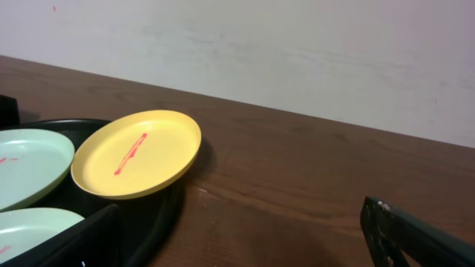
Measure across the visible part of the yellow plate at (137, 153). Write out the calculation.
Actual span ≈ 18.0 cm
Edges: (73, 176), (199, 134)
Span in the image = √((199 − 73)² + (176 − 134)²) = 133 px
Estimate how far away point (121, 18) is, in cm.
61.5
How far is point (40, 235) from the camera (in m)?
0.248
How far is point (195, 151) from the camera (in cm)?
34.7
